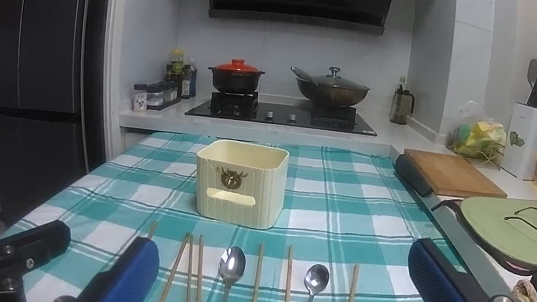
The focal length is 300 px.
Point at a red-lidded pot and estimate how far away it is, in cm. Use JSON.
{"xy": [239, 78], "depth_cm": 122.1}
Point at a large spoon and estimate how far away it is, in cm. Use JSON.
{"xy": [233, 260], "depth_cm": 42.4}
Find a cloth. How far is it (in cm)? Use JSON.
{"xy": [349, 212], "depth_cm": 63.9}
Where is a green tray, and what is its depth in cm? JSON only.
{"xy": [521, 245], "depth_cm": 38.9}
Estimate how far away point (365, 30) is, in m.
1.433
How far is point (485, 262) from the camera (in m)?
0.382
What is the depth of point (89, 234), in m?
0.443
